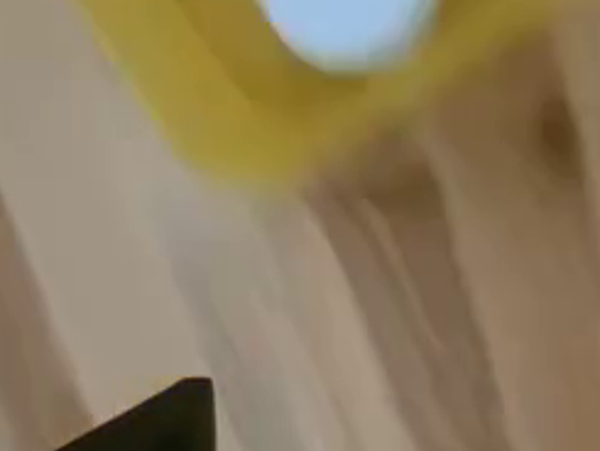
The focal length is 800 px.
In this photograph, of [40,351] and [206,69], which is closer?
[206,69]

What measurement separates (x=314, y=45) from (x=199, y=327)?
0.120 metres

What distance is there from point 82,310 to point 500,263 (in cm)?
13.4

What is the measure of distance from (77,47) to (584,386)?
18.8 cm

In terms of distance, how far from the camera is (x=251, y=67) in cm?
24.0

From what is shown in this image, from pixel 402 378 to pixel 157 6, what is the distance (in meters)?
0.136

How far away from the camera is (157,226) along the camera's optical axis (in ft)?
0.826

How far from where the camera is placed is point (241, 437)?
263mm

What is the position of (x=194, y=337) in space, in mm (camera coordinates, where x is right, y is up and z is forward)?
(-33, -36, 258)

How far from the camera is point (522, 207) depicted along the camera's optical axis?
0.238 metres

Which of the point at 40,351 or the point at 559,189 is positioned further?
the point at 40,351

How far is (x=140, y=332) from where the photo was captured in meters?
0.259

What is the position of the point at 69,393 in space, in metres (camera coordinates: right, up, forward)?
(-0.075, -0.056, 0.267)

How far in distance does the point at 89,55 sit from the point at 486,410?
0.541 feet

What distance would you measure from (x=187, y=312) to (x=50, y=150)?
0.212 ft

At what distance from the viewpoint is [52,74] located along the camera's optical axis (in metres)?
0.247

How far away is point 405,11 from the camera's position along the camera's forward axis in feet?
0.529

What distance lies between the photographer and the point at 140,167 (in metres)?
0.249

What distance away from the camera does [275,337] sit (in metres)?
0.255

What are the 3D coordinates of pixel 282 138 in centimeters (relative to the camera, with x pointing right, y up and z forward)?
(-0.5, 2.6, 24.2)

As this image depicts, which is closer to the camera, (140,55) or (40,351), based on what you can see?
(140,55)
